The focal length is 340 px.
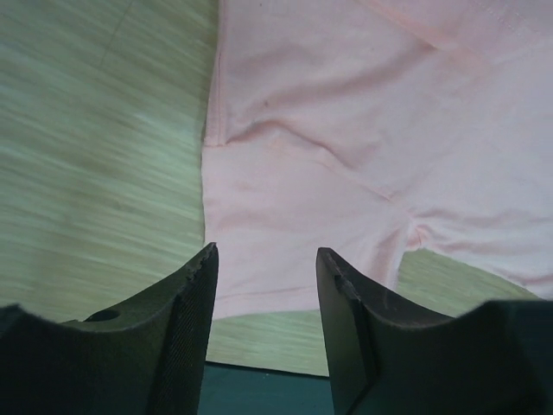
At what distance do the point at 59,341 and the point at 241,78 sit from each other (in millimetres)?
174

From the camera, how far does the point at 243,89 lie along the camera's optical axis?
0.194 m

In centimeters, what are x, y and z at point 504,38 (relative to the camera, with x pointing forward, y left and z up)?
(21.2, -14.3, 10.8)

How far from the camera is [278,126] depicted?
21.2cm

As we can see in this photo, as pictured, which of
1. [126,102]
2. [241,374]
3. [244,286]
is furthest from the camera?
[241,374]

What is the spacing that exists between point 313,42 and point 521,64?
5.88 inches

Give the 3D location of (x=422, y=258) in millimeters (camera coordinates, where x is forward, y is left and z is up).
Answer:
(330, -142, -48)

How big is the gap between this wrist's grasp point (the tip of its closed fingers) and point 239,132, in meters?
0.091

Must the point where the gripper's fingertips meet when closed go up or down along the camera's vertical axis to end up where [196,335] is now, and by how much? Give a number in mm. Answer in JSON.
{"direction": "down", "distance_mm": 19}

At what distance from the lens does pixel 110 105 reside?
0.183m

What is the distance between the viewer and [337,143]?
229 mm

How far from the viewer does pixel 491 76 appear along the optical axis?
226 mm

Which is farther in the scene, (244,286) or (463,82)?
(244,286)

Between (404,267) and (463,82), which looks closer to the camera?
(463,82)

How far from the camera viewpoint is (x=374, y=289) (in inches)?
3.69

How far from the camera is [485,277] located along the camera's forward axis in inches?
14.84

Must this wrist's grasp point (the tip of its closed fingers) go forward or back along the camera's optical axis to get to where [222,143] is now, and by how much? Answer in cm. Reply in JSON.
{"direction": "forward", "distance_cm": 6.1}

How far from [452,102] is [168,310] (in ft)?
0.762

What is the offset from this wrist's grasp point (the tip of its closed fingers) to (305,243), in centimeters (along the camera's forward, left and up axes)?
(12.9, -2.6, -1.0)

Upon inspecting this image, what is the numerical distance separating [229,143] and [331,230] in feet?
0.374

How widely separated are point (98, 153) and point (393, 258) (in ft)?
0.835

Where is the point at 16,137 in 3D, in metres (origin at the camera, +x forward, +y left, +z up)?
(0.182, 0.141, 0.039)

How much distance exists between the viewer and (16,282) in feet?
0.780

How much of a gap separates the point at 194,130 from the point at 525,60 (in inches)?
8.79

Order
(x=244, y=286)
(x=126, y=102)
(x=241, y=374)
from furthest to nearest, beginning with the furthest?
1. (x=241, y=374)
2. (x=244, y=286)
3. (x=126, y=102)

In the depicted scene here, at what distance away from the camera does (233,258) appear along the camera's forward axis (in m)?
0.270

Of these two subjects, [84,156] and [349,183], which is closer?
[84,156]
